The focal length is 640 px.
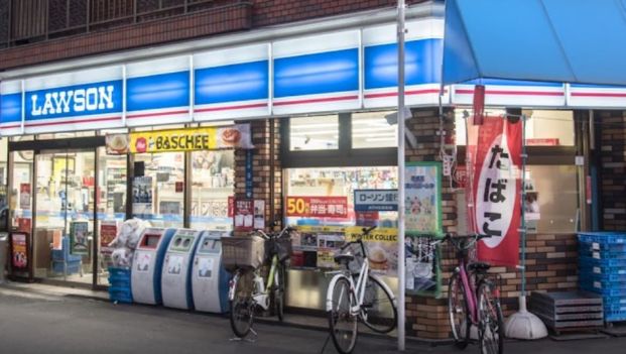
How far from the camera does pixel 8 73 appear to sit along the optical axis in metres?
12.6

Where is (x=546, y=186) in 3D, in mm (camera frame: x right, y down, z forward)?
(3212, 125, 8820)

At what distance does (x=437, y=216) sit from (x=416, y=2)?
2620mm

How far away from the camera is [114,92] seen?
35.8ft

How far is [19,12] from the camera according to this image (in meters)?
13.1

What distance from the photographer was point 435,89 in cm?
759

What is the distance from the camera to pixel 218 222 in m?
10.3

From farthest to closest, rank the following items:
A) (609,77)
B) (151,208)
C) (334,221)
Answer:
(151,208) > (334,221) > (609,77)

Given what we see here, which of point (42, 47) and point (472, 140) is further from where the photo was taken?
point (42, 47)

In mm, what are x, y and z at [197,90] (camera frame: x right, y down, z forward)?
(-1782, -1333, 9875)

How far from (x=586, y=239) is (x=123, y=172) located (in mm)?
7572

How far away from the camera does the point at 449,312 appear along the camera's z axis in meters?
7.46

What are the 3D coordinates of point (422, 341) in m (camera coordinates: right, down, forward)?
(1.31, 1.96, 7.66)

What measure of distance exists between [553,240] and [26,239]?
377 inches

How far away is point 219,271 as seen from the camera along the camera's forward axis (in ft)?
30.3

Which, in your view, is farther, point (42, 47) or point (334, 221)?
point (42, 47)

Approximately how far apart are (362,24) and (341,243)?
2.95 metres

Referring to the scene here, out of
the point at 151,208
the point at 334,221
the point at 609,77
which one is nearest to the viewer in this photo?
the point at 609,77

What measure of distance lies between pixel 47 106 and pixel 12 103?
3.82 feet

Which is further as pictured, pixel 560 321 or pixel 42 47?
pixel 42 47

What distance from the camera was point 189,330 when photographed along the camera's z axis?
848 cm

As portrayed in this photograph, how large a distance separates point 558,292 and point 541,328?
2.33ft

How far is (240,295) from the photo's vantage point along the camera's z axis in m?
8.11
